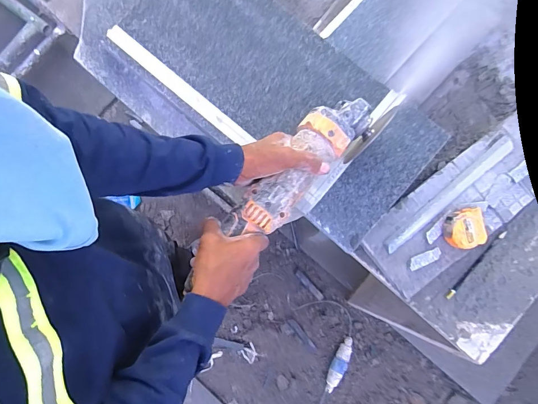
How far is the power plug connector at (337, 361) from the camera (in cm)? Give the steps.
Edge pixels: (352, 338), (326, 391)
Physical size ≈ 21.0 cm
Size in pixels = sqrt((352 - 326)^2 + (391 - 338)^2) = 59 px
Focal length ≈ 360 px
Distance = focal length * physical size / size in pixels = 360 * 21.0 / 59 = 128.1 cm
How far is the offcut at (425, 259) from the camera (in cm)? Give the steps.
Edge pixels: (408, 267), (441, 252)
Physical size ≈ 5.7 cm
Size in pixels = sqrt((441 - 408)^2 + (267 - 252)^2) = 36 px
Distance = focal length * physical size / size in pixels = 360 * 5.7 / 36 = 57.0 cm
